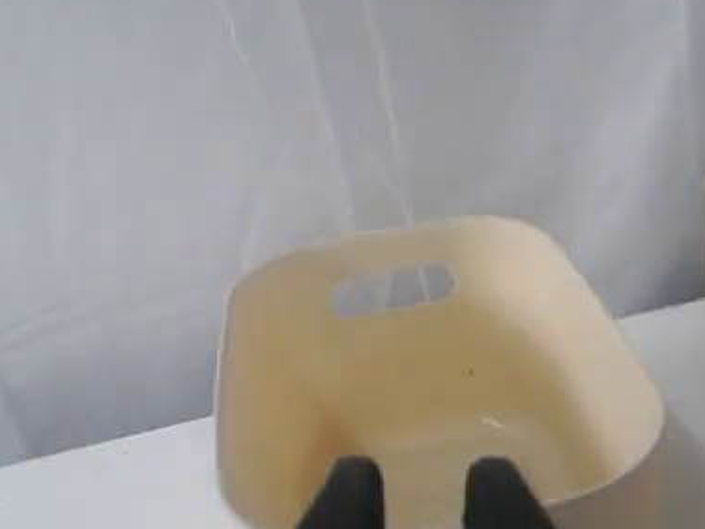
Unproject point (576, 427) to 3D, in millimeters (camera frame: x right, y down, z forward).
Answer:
(122, 89, 493)

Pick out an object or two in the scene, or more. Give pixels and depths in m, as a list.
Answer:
- circle bin [434, 341]: 0.570 m

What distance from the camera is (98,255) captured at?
643mm

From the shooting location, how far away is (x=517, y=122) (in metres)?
0.64

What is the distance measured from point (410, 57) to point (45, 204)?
25.8 centimetres

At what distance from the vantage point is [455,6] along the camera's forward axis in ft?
1.95

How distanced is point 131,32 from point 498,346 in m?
0.30

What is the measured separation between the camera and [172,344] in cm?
68.1

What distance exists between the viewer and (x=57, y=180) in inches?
24.24

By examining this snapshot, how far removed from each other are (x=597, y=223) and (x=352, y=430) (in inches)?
9.79

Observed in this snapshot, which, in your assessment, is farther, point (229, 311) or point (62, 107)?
point (62, 107)

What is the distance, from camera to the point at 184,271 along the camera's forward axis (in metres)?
0.66

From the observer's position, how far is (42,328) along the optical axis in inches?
26.07

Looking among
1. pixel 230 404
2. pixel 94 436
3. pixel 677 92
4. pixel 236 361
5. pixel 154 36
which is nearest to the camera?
pixel 230 404

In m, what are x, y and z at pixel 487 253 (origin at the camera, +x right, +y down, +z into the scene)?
(0.079, -0.007, 0.536)

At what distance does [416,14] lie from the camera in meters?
0.59

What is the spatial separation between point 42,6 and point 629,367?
40.5 cm
